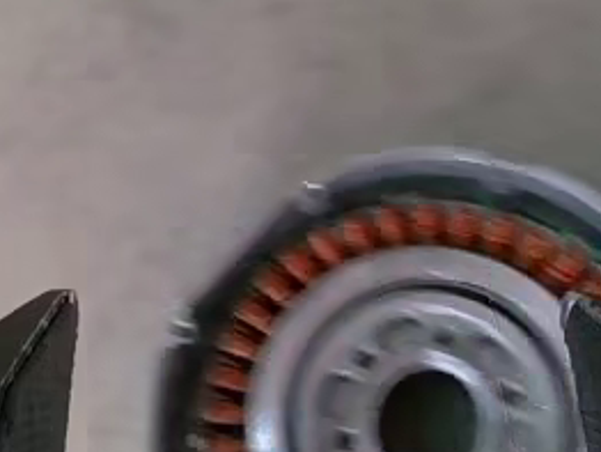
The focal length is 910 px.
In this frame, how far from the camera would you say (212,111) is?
196mm

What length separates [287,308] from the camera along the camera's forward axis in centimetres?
16.1

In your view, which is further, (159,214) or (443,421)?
(159,214)

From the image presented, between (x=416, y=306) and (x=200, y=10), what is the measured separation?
0.292ft

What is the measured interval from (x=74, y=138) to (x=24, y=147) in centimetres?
1.2

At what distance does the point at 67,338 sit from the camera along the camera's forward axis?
0.100 metres

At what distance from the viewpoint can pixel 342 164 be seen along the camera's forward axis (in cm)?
18.7

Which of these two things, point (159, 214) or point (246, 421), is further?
point (159, 214)

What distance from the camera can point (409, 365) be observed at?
0.157 meters

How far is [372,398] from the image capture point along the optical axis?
0.157 m

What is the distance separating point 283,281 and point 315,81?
0.170 ft

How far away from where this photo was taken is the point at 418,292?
159 millimetres

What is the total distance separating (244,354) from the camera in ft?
0.525

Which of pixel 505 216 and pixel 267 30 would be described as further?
pixel 267 30

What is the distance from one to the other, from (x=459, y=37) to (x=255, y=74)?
0.044 metres

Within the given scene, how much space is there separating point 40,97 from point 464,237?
4.06 inches

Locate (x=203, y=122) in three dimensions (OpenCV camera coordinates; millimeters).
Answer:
(-21, -22, 195)

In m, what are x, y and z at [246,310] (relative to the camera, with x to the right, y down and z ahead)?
(-0.010, 0.015, 0.162)

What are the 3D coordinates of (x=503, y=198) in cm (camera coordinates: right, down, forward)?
(3.5, -0.5, 16.1)

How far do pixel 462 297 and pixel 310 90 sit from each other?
5.9cm

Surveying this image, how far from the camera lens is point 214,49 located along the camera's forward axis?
201mm
